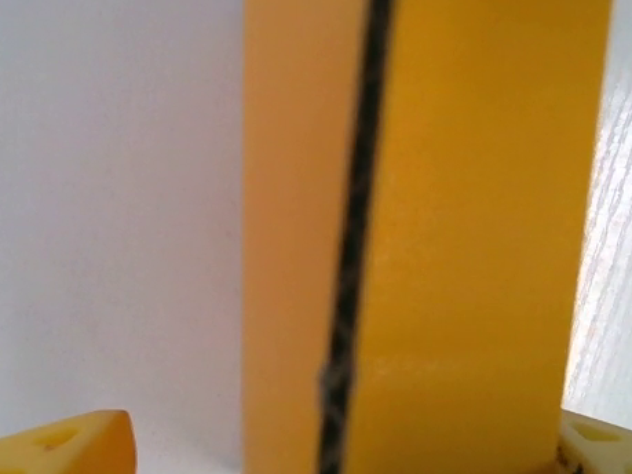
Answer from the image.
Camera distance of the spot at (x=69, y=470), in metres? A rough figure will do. It's roughly 0.07 metres from the lens.
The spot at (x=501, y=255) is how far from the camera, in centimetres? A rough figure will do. It's 6 centimetres away.
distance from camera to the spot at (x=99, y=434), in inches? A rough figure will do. Maybe 3 inches.
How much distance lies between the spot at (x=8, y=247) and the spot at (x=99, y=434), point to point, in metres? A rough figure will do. Around 0.12 metres, point to point.
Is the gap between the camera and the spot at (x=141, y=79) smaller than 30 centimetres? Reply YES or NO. YES
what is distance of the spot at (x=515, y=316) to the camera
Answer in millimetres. It's about 61 millimetres away.
